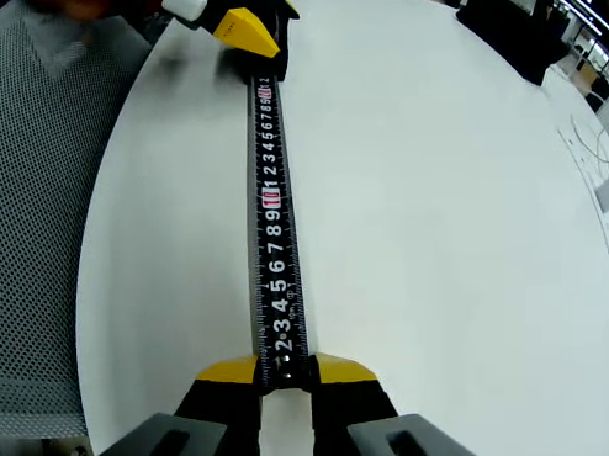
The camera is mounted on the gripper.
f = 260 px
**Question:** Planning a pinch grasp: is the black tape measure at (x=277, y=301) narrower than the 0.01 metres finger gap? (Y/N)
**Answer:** N

